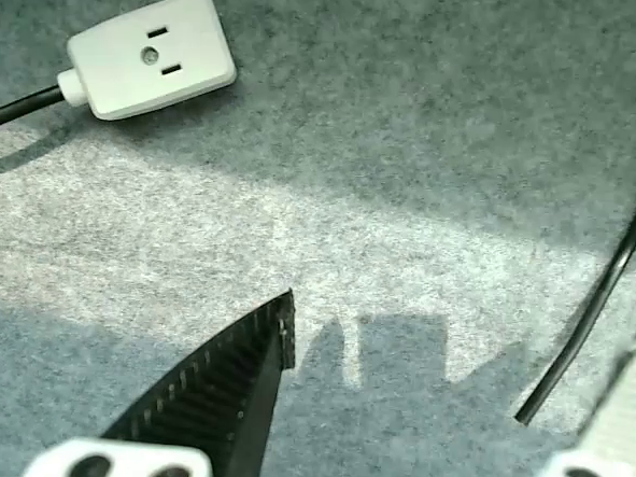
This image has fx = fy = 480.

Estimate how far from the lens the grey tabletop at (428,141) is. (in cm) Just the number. 18.4
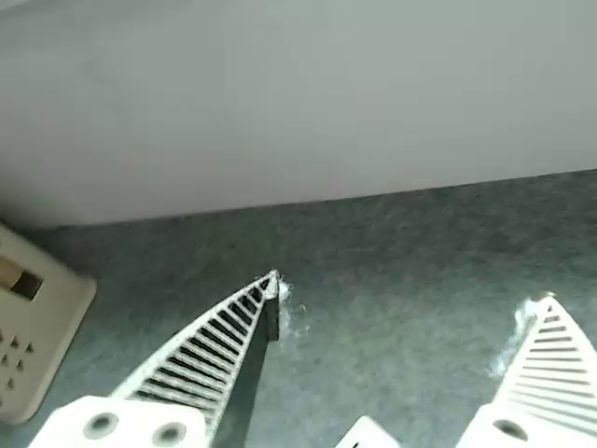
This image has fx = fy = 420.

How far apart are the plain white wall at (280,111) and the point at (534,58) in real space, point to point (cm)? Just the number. 17.3
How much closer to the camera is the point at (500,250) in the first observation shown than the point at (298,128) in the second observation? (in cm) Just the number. 14.0
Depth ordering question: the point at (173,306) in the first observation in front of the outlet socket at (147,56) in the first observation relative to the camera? No.
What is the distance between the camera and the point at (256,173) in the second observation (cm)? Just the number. 38.5
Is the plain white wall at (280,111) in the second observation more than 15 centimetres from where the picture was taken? Yes.
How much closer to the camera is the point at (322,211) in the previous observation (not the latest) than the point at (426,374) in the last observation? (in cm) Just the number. 10.2
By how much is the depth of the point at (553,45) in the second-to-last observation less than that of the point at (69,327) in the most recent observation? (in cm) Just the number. 22.2
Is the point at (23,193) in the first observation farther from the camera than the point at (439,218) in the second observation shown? No.
